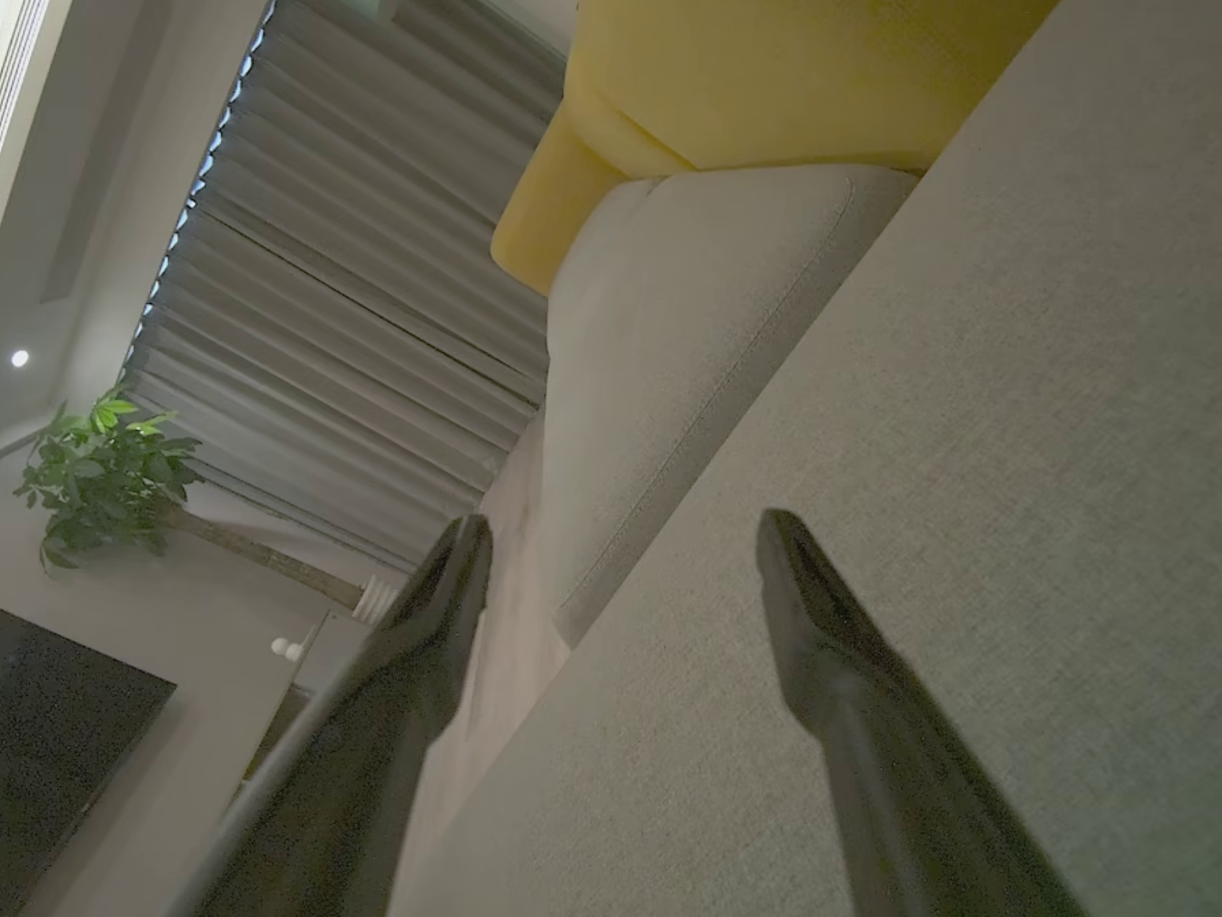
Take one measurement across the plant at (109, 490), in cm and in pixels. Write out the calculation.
True size ~ 63.3 cm
Edges: (95, 404), (118, 542)
Size in the image = sqrt((118 - 95)**2 + (542 - 404)**2) = 140 px
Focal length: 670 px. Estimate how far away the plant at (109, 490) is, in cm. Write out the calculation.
Distance = focal length * true size / size in the image = 670 * 63.3 / 140 = 302.9 cm
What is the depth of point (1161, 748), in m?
0.14
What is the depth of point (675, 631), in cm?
33.6
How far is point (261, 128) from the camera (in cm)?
317.2
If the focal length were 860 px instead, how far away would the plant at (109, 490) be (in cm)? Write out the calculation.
Distance = focal length * true size / size in the image = 860 * 63.3 / 140 = 388.8 cm
